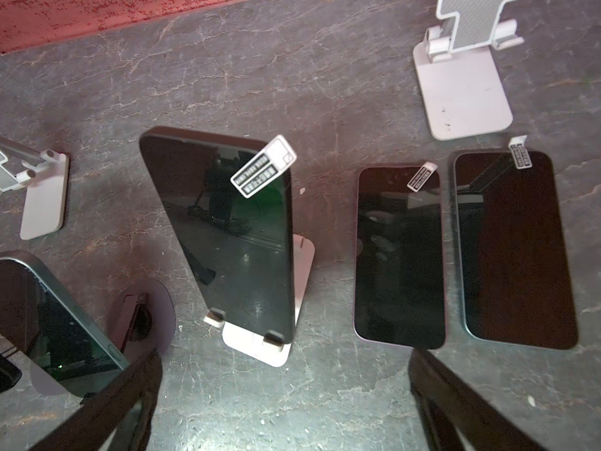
<question>How far is it, along the gripper's heading, from the fingertips to the phone seen at (399,306), in inches? Just the number.</question>
<answer>3.8</answer>
<question>how far the white stand seen at (244,340) from gripper fingers
Measure in inches. Just the number.</question>
<answer>6.0</answer>
<question>how far is the phone seen at (399,306) off the gripper centerline, left or right, in inches?</question>
<answer>3.8 right</answer>
